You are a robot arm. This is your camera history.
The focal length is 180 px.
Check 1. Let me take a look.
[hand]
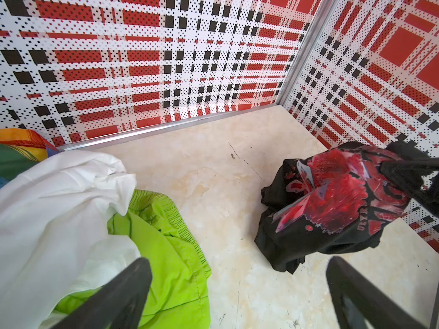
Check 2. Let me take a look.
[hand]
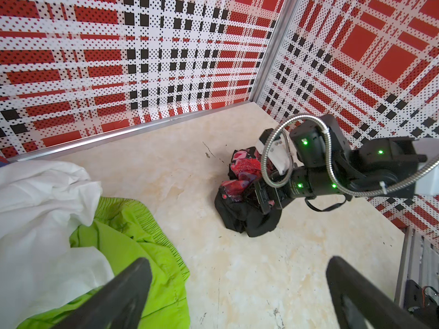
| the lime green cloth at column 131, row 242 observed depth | 12 inches |
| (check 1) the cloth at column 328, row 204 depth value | 11 inches |
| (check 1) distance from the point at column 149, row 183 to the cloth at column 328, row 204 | 14 inches |
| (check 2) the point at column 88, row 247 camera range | 10 inches |
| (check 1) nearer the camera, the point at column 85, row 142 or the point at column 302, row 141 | the point at column 85, row 142 |
